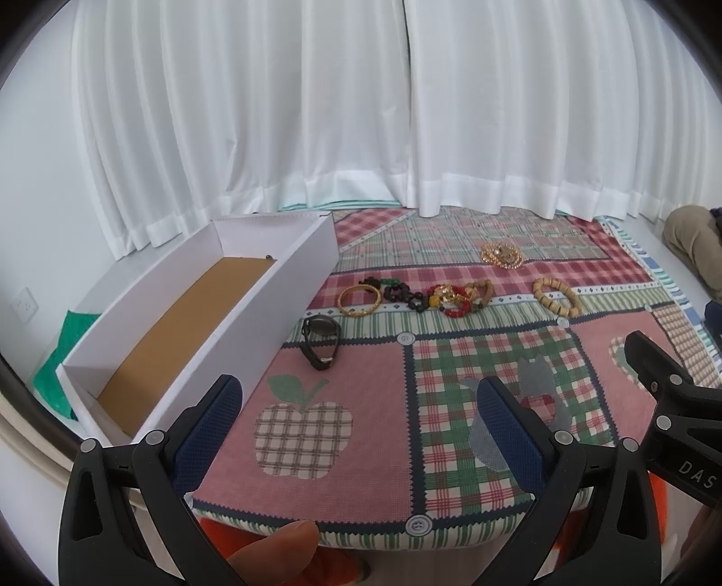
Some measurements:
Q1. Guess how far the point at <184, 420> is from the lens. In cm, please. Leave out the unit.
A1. 6.8

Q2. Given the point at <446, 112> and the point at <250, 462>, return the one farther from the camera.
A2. point at <446, 112>

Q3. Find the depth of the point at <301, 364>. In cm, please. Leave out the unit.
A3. 34.0

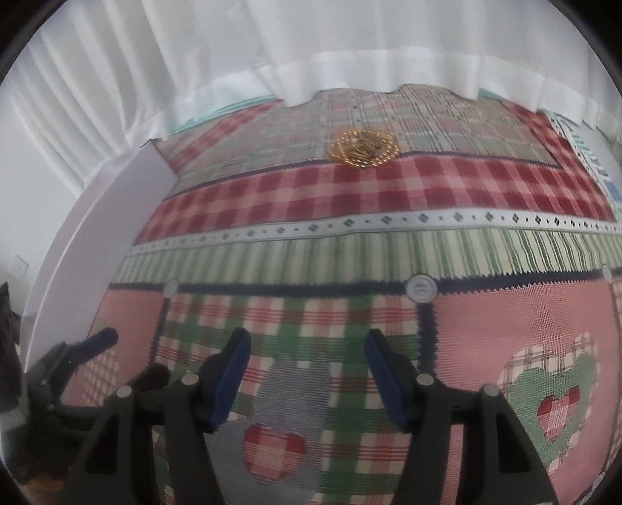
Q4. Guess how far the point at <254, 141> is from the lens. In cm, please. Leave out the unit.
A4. 33.7

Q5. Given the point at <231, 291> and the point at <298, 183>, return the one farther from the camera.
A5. point at <298, 183>

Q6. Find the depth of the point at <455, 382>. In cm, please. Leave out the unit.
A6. 11.7

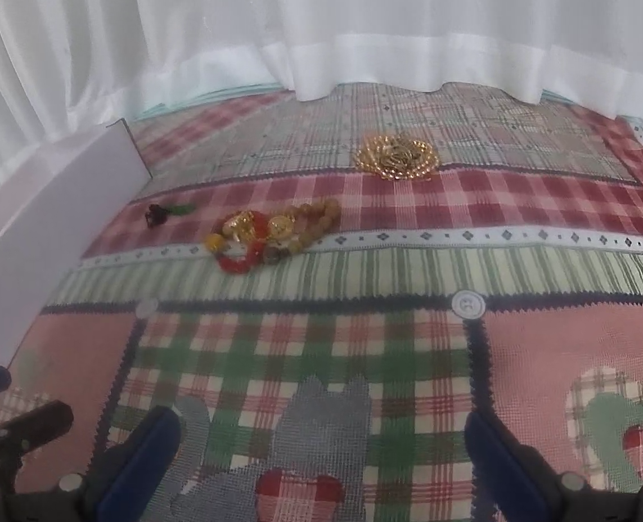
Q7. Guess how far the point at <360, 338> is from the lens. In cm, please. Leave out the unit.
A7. 20.4

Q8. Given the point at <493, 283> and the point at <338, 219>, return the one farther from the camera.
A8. point at <338, 219>

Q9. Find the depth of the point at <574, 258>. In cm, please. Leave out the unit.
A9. 21.4

